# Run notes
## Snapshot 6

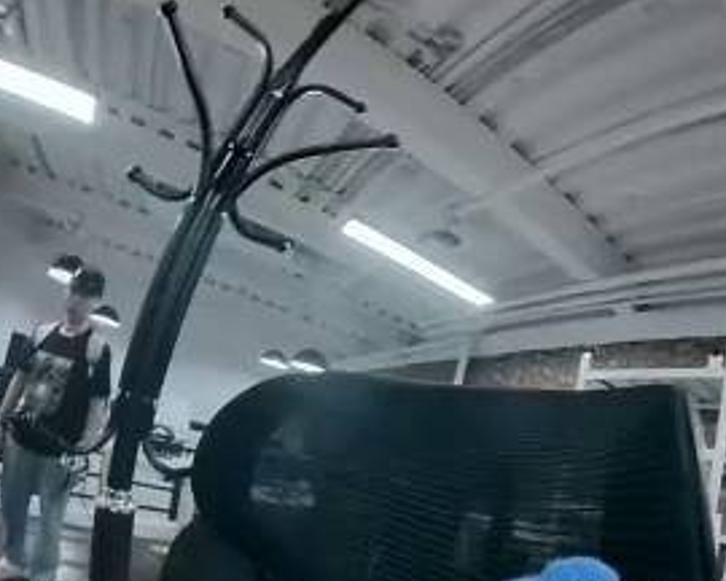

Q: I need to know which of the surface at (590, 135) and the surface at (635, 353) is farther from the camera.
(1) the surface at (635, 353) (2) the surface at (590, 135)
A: 1
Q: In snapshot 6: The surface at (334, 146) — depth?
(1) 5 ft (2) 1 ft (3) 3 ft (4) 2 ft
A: 4
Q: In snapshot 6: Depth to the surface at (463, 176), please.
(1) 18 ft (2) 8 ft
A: 2
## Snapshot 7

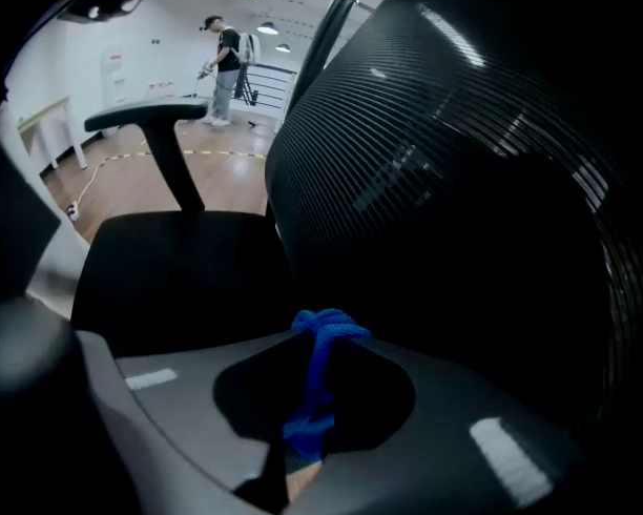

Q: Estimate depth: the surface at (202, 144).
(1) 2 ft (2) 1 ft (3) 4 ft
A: 3
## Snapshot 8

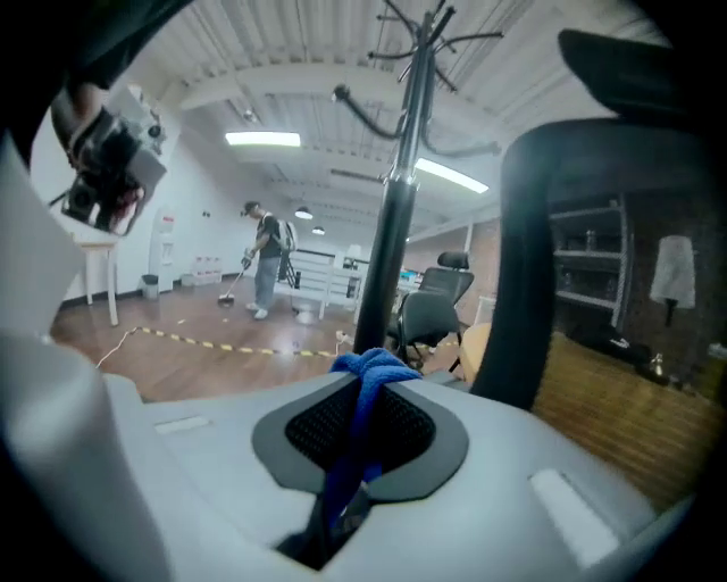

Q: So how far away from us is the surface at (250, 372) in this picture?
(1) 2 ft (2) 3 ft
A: 2
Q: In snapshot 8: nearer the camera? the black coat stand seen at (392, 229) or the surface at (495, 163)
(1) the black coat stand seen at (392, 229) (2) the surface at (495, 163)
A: 1
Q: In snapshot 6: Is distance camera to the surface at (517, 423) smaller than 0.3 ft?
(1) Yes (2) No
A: 2
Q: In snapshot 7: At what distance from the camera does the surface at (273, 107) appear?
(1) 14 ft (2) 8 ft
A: 2
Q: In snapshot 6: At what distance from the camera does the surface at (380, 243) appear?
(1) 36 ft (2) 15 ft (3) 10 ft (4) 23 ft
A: 3
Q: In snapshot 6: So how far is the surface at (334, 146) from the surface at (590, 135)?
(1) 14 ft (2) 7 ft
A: 2
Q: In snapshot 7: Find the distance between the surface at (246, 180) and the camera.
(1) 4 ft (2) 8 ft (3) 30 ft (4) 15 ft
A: 1
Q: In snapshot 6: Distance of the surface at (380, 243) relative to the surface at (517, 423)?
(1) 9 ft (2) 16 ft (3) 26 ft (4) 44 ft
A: 1
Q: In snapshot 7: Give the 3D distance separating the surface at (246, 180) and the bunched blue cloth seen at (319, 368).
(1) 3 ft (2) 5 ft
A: 2
